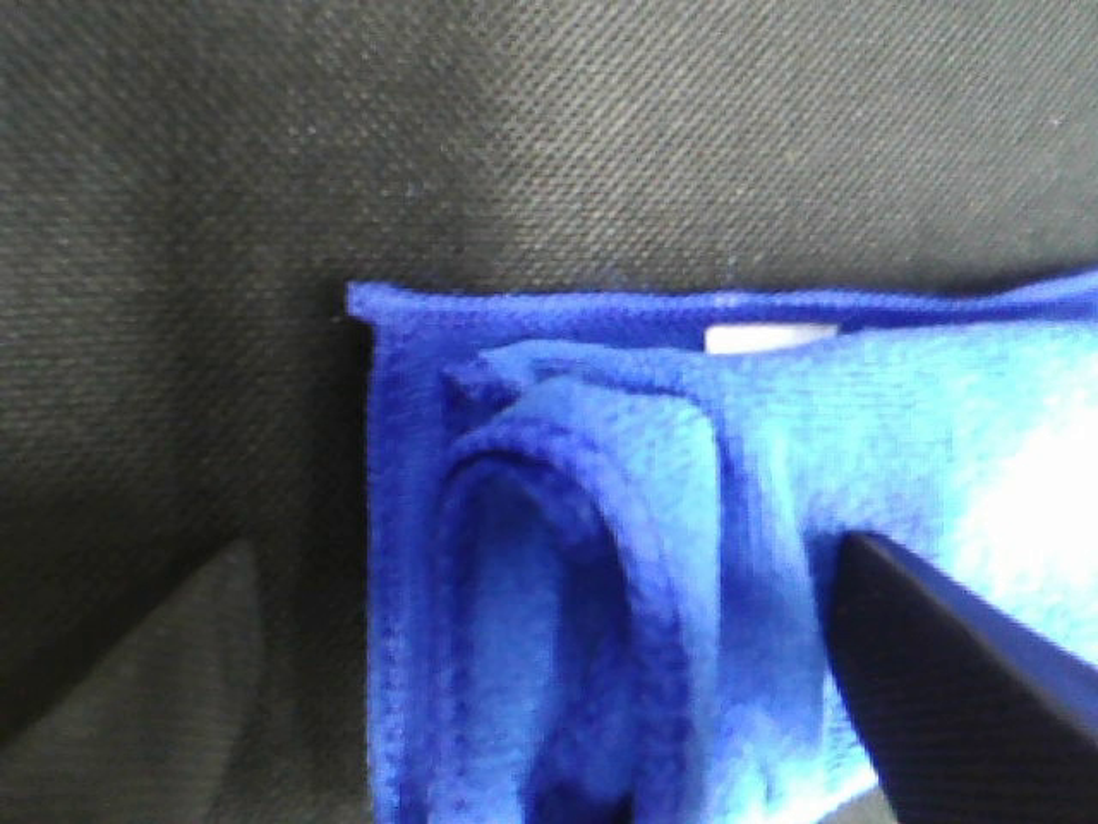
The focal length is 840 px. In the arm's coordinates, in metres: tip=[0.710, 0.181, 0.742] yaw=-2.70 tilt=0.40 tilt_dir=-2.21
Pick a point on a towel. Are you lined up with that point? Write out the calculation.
Towel: pixel (615, 505)
Going straight down, the gripper lands at: (545, 597)
Error right in the picture ≈ 0.000 m
Error up in the picture ≈ 0.021 m
Picture right, in the arm's axes = (cos(yaw), sin(yaw)) = (cos(-2.70), sin(-2.70)) = (-0.904, -0.427)
Picture up, in the arm's axes = (-sin(yaw), cos(yaw)) = (0.427, -0.904)
Move = error right × picture right + error up × picture up = 0.000 × (-0.904, -0.427) + 0.021 × (0.427, -0.904) = (0.009, -0.019) m
Goal = tip + move = (0.710, 0.181) + (0.009, -0.019) = (0.719, 0.162) m
Distance to move = √(0.009² + (-0.019)²) = 0.021 m
Lined up (within 0.02 m)? 0.021 ≥ 0.02, so no
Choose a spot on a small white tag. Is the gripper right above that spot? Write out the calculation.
Small white tag: pixel (726, 339)
Going straight down, the gripper lands at: (545, 597)
Error right in the picture ≈ 0.035 m
Error up in the picture ≈ 0.034 m
Picture right, in the arm's axes = (cos(yaw), sin(yaw)) = (cos(-2.70), sin(-2.70)) = (-0.904, -0.427)
Picture up, in the arm's axes = (-sin(yaw), cos(yaw)) = (0.427, -0.904)
Move = error right × picture right + error up × picture up = 0.035 × (-0.904, -0.427) + 0.034 × (0.427, -0.904) = (-0.017, -0.046) m
Goal = tip + move = (0.710, 0.181) + (-0.017, -0.046) = (0.693, 0.135) m
Distance to move = √((-0.017)² + (-0.046)²) = 0.049 m
Lined up (within 0.02 m)? 0.049 ≥ 0.02, so no
